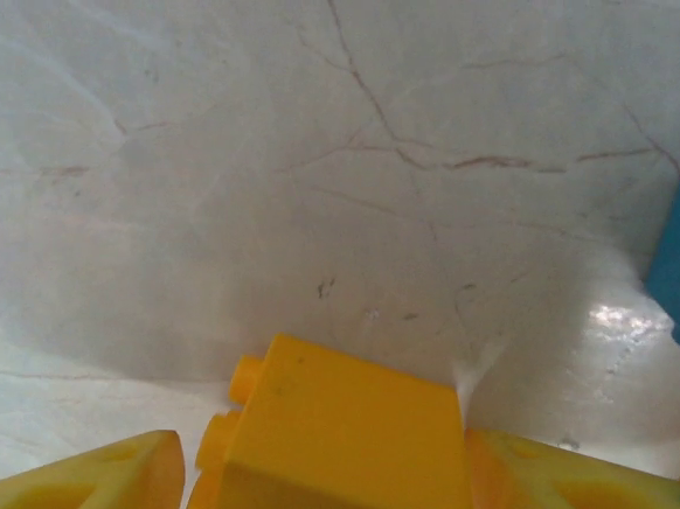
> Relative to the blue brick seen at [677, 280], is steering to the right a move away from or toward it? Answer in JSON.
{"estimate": "toward"}
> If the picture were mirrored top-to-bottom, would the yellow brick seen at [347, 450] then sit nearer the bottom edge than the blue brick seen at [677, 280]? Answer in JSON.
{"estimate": "no"}
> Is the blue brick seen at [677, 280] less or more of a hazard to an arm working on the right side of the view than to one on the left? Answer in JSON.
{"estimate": "more"}
